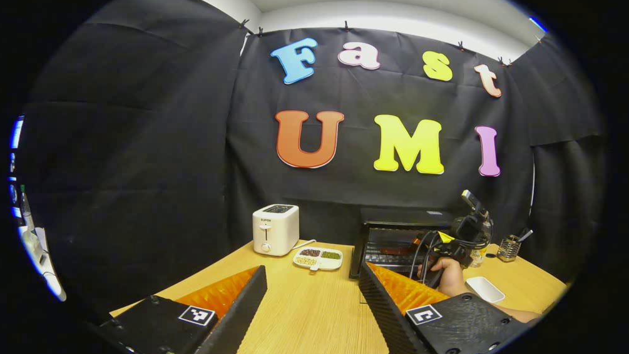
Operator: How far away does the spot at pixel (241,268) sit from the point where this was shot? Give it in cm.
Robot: 46.1
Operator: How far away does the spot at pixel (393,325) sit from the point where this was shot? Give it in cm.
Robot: 6.6
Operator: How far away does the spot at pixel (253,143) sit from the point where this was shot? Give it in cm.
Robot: 83.5
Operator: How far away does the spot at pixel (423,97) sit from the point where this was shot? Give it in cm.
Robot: 78.4
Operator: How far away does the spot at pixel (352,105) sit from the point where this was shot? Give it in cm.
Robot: 82.8
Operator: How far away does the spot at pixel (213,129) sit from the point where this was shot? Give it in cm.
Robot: 72.1
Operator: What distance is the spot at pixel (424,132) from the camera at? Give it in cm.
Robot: 76.5
